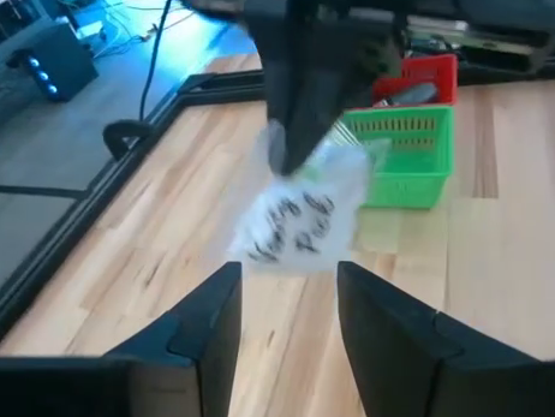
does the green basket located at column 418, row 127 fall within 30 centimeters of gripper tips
No
